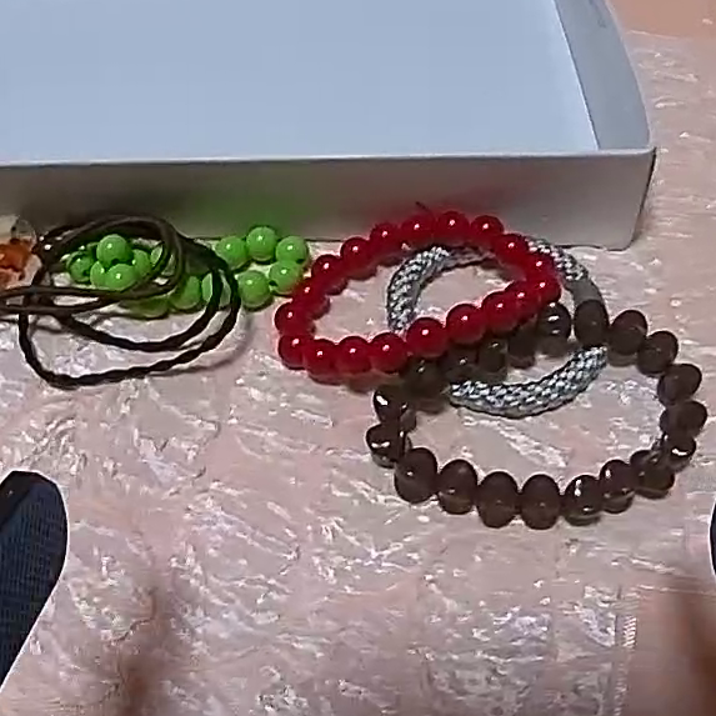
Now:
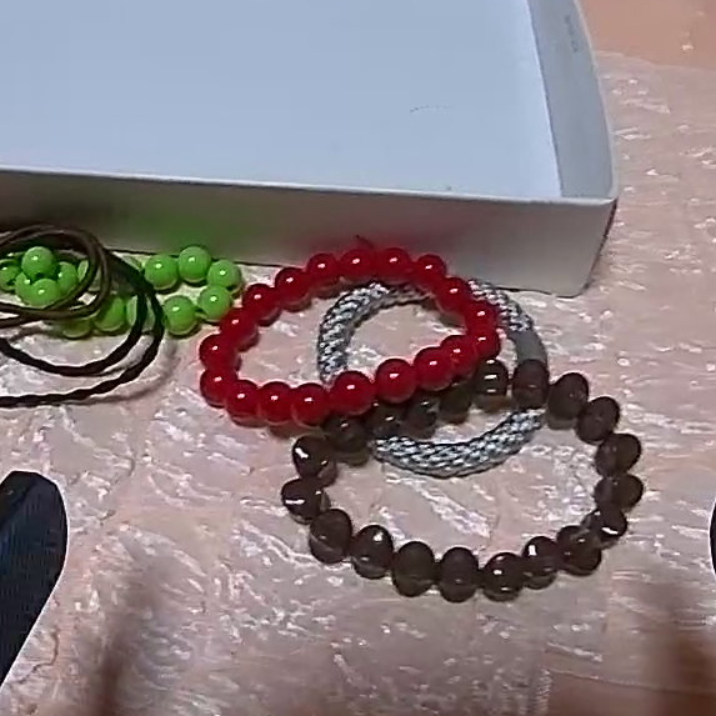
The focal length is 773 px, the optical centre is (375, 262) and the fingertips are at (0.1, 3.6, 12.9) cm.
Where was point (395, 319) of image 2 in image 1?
[457, 279]
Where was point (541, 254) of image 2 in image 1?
[587, 204]
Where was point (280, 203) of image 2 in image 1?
[339, 173]
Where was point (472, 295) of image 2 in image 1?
[529, 250]
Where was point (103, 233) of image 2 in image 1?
[173, 218]
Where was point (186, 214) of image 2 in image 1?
[251, 193]
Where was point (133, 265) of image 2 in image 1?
[204, 246]
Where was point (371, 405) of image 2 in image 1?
[445, 349]
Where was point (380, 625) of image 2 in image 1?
[470, 554]
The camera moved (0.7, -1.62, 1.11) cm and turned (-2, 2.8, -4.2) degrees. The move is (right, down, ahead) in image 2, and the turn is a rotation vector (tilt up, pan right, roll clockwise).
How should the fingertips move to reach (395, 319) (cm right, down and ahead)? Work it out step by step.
Match in image 1: (457, 279)
Lens distortion: small
Corrected for the turn = (457, 279) rotated by (2, -2.8, 4.2) degrees = (419, 257)
Parallax in y = 257 - 319 = -62 px
Pixels from centre = 257 - 262 = -5 px
Depth = (focal length × move down - pixels from centre × move ahead) / parallax = (773 × (-1.62) - (-5) × 1.11) / (-62) = (-1252.26 - (-5.55)) / (-62) = -1246.71 / (-62) = 20.1 cm
Right of the camera = (x - centre x) × depth / focal length = (395 - 375) × 20.1 / 773 = 0.5 cm
Down from the camera = (y - centre y) × depth / focal length = (319 - 262) × 20.1 / 773 = 1.5 cm
From the fingertips = (right, down, depth) - fingertips = (0.5, 1.5, 20.1) - (0.1, 3.6, 12.9) = (0.4, -2.1, 7.2) cm
Is that point where the fingertips would close? no
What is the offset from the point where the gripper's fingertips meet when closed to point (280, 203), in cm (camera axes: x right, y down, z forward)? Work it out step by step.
Match in image 1: (339, 173)
Lens distortion: small
Corrected for the turn = (339, 173) rotated by (2, -2.8, 4.2) degrees = (308, 141)
Parallax in y = 141 - 203 = -62 px
Pixels from centre = 141 - 262 = -121 px
Depth = (focal length × move down - pixels from centre × move ahead) / parallax = (773 × (-1.62) - (-121) × 1.11) / (-62) = (-1252.26 - (-134.31)) / (-62) = -1117.95 / (-62) = 18.0 cm
Right of the camera = (x - centre x) × depth / focal length = (280 - 375) × 18.0 / 773 = -2.2 cm
Down from the camera = (y - centre y) × depth / focal length = (203 - 262) × 18.0 / 773 = -1.4 cm
From the fingertips = (right, down, depth) - fingertips = (-2.2, -1.4, 18.0) - (0.1, 3.6, 12.9) = (-2.3, -5.0, 5.1) cm
Is that point where the fingertips would close? no
